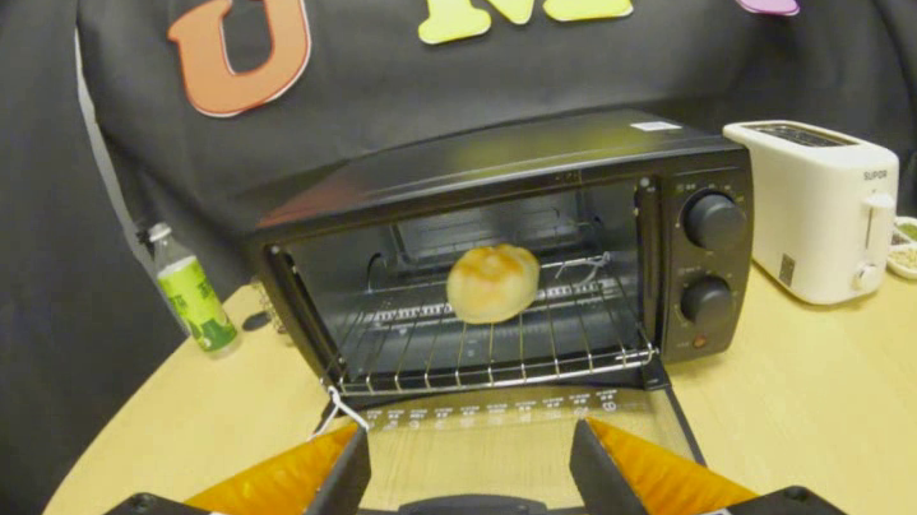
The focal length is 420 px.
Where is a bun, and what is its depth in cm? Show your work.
Location: (490, 278)
Endpoints: (447, 284), (537, 284)
Span in the image = 537 − 447 = 90 px
True span ≈ 6.2 cm
Depth = focal length × true span ÷ span in the image = 420 × 6.2 ÷ 90 = 28.9 cm
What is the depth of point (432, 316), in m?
0.37
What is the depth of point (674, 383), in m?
0.29
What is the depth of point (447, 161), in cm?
29.7
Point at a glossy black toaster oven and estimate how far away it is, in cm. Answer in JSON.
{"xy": [557, 182], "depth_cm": 21.6}
